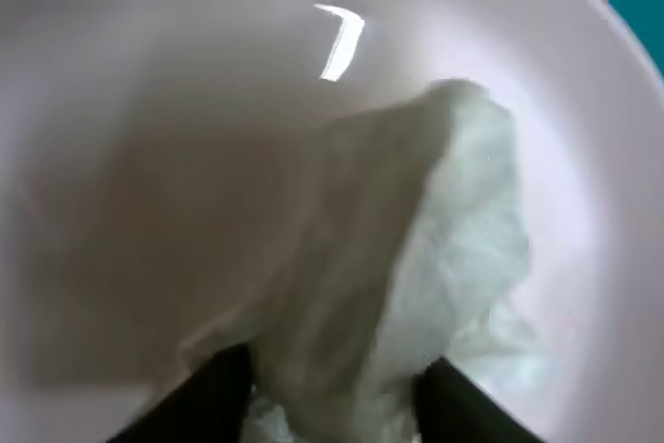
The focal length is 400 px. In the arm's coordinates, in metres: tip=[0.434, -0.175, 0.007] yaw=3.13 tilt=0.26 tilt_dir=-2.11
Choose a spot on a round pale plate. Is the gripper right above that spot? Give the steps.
Round pale plate: at (260, 67)
Going straight down, the gripper lands at: (329, 364)
Gap right in the image ≈ -0.015 m
Gap up in the image ≈ 0.067 m
Image right, in the arm's axes = (cos(yaw), sin(yaw)) = (cos(3.13), sin(3.13)) = (-1.000, 0.012)
Image up, in the arm's axes = (-sin(yaw), cos(yaw)) = (-0.012, -1.000)
Move = gap right · image right + gap up · image up = -0.015 · (-1.000, 0.012) + 0.067 · (-0.012, -1.000) = (0.014, -0.067) m
New position = tip + move = (0.434, -0.175) + (0.014, -0.067) = (0.448, -0.242) m
Length of the move = √(0.014² + (-0.067)²) = 0.068 m
Lined up (within 0.02 m)? 0.068 ≥ 0.02, so no
